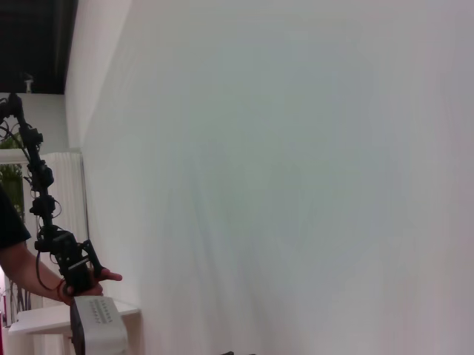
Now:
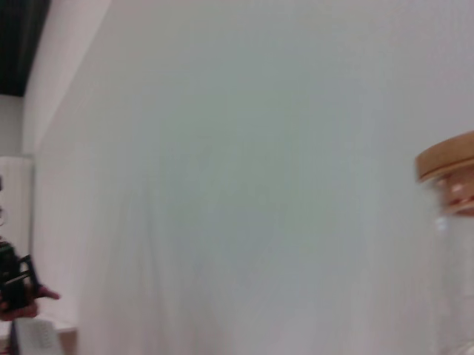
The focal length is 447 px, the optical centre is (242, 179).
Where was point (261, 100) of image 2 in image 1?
[300, 59]
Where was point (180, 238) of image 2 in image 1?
[230, 213]
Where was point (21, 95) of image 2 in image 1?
[62, 93]
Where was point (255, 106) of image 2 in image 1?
[294, 67]
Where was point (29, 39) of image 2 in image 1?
[62, 36]
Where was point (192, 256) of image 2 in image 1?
[244, 229]
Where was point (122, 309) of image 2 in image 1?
[181, 288]
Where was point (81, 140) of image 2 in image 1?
[123, 128]
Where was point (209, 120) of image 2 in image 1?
[247, 90]
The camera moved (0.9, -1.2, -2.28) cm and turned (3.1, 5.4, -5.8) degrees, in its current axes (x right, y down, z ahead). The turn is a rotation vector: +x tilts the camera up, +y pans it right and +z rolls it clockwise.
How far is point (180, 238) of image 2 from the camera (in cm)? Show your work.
Match in image 1: (230, 213)
Lens distortion: small
Without the rotation = (230, 213) rotated by (-3.1, -5.4, 5.8) degrees = (183, 234)
Parallax in y = 234 - 238 = -4 px, too small to triangulate
Estimated depth ~ 104.6 cm
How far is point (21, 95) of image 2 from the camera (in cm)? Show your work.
Match in image 1: (62, 93)
Lens distortion: small
Without the rotation = (62, 93) rotated by (-3.1, -5.4, 5.8) degrees = (22, 94)
Parallax in x = 22 - 21 = 1 px, too small to triangulate
Estimated depth ~ 459.8 cm
